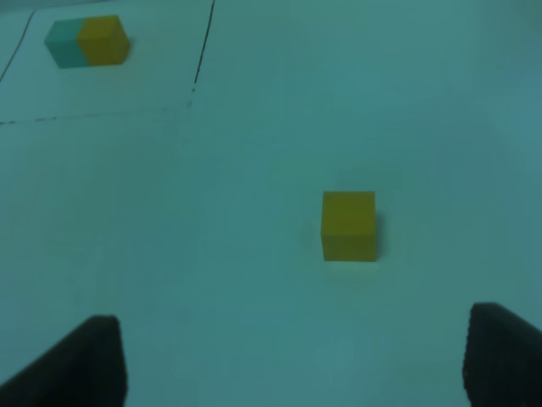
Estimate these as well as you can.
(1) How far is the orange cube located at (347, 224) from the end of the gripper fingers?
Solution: Looks like 26.4 cm.
